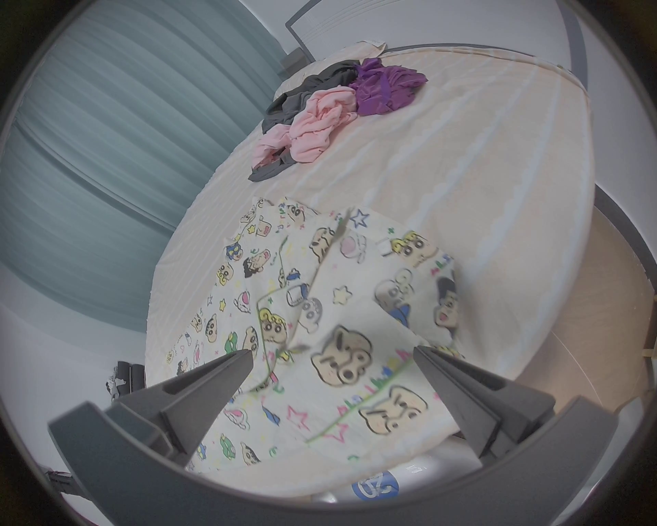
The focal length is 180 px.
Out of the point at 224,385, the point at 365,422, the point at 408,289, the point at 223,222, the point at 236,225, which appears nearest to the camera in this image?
the point at 224,385

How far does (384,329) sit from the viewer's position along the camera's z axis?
122mm

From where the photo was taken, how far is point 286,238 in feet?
0.816

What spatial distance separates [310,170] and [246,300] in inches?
10.68

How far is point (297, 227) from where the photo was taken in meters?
0.247

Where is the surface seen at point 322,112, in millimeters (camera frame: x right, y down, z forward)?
(-11, -323, 310)

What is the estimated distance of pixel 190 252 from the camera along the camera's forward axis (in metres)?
0.570

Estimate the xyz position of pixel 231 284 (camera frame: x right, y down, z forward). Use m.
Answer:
(-0.181, 0.040, 0.304)

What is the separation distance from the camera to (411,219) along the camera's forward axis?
180mm

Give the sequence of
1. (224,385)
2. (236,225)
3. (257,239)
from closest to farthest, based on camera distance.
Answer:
(224,385)
(257,239)
(236,225)

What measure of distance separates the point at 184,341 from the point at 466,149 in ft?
2.204

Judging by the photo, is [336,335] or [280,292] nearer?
[336,335]

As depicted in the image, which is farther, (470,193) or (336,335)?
(470,193)

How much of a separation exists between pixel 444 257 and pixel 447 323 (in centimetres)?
5.9

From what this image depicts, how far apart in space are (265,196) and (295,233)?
196mm

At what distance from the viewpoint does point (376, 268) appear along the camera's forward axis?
182mm

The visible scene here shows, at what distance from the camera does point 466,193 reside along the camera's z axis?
0.157m

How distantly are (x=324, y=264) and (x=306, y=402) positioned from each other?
15.0 centimetres

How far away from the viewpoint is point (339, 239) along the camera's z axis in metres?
0.220

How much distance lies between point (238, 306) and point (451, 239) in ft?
1.031

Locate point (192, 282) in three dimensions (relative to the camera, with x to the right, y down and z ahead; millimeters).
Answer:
(-410, 56, 452)

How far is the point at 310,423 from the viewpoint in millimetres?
122

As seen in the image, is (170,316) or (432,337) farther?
(170,316)
